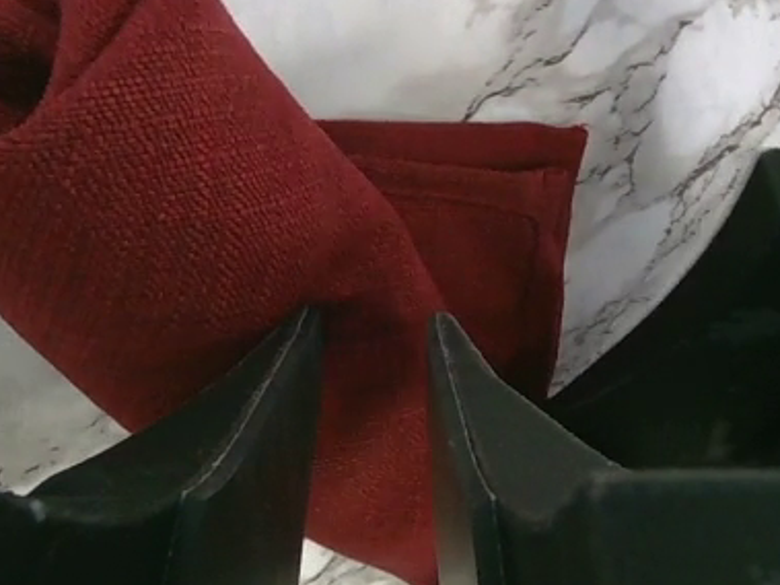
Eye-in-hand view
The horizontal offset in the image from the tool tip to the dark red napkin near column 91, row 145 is 4 cm to the left.
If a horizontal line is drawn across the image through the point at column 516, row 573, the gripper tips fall above it.
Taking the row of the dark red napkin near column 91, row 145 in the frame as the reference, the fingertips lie below it.
